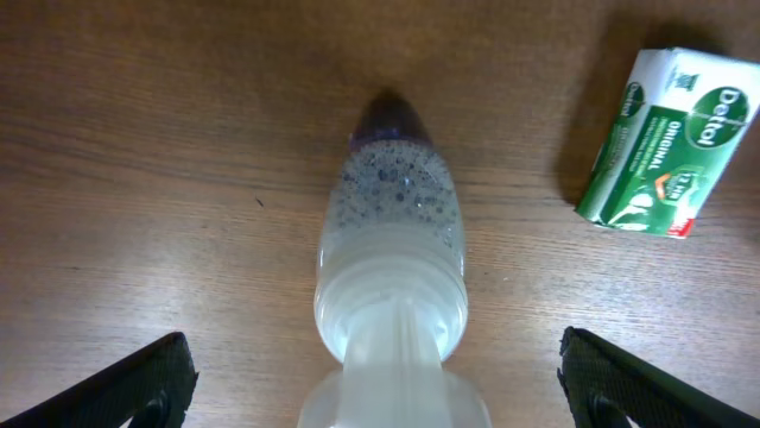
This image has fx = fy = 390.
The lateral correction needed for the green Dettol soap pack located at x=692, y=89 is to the right.
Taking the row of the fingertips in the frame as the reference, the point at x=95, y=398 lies below it.
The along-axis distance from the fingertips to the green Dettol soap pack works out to 4.2 inches.
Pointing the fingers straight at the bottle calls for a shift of 0.1 inches to the right and 0.6 inches up.
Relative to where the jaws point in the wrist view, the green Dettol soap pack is 1.9 inches up.
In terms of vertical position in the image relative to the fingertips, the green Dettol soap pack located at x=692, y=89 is further up.
